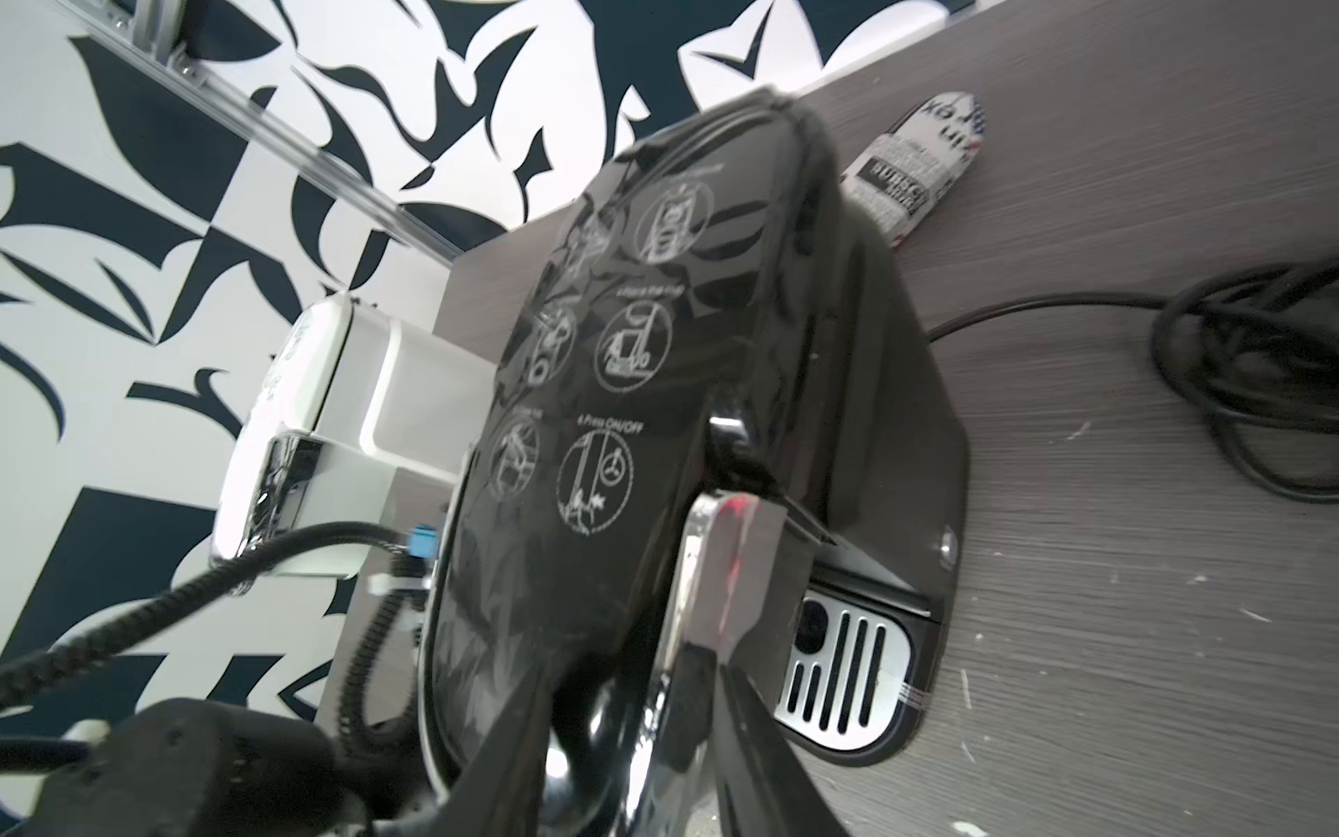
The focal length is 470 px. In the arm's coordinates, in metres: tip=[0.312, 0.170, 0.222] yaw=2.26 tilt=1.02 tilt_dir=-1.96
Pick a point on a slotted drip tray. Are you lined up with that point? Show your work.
Slotted drip tray: pixel (841, 674)
Spot straight below the gripper: (649, 689)
Error right in the image ≈ -0.025 m (as if seen from straight overhead; perspective puts the point's pixel right of the landing spot)
Error up in the image ≈ -0.009 m (as if seen from straight overhead; perspective puts the point's pixel above the landing spot)
Image right, in the arm's axes = (cos(yaw), sin(yaw)) = (cos(2.26), sin(2.26)) = (-0.636, 0.772)
Image up, in the arm's axes = (-sin(yaw), cos(yaw)) = (-0.772, -0.636)
Move = error right * image right + error up * image up = -0.025 * (-0.636, 0.772) + (-0.009) * (-0.772, -0.636) = (0.023, -0.014) m
Target = tip + move = (0.312, 0.170) + (0.023, -0.014) = (0.335, 0.156) m
Distance to move = sqrt(0.023^2 + (-0.014)^2) = 0.027 m
Lined up (within 0.02 m)? 0.027 >= 0.02, so no
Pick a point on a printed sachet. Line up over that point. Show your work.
Printed sachet: pixel (920, 166)
Spot straight below the gripper: (649, 689)
Error right in the image ≈ 0.068 m
Error up in the image ≈ 0.256 m
Image right, in the arm's axes = (cos(yaw), sin(yaw)) = (cos(2.26), sin(2.26)) = (-0.636, 0.772)
Image up, in the arm's axes = (-sin(yaw), cos(yaw)) = (-0.772, -0.636)
Move = error right * image right + error up * image up = 0.068 * (-0.636, 0.772) + 0.256 * (-0.772, -0.636) = (-0.241, -0.110) m
Target = tip + move = (0.312, 0.170) + (-0.241, -0.110) = (0.071, 0.060) m
Distance to move = sqrt((-0.241)^2 + (-0.110)^2) = 0.265 m
Already lined up (within 0.02 m)? 0.265 >= 0.02, so no
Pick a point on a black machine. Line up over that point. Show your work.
Black machine: pixel (616, 434)
Spot straight below the gripper: (649, 689)
Error right in the image ≈ -0.004 m
Error up in the image ≈ 0.050 m
Image right, in the arm's axes = (cos(yaw), sin(yaw)) = (cos(2.26), sin(2.26)) = (-0.636, 0.772)
Image up, in the arm's axes = (-sin(yaw), cos(yaw)) = (-0.772, -0.636)
Move = error right * image right + error up * image up = -0.004 * (-0.636, 0.772) + 0.050 * (-0.772, -0.636) = (-0.036, -0.035) m
Target = tip + move = (0.312, 0.170) + (-0.036, -0.035) = (0.276, 0.135) m
Distance to move = sqrt((-0.036)^2 + (-0.035)^2) = 0.050 m
Already lined up (within 0.02 m)? 0.050 >= 0.02, so no
